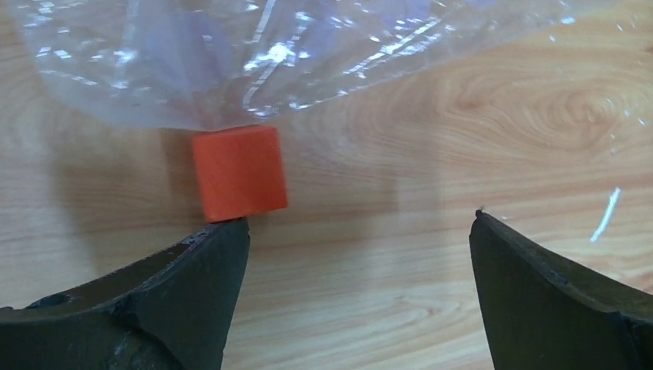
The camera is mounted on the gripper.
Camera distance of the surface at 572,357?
0.077 metres
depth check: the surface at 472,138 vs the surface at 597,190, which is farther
the surface at 597,190
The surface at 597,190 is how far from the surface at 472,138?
0.090 metres
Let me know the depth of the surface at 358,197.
0.171 metres
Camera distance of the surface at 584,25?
0.200 metres
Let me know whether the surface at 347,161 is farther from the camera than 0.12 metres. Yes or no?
yes
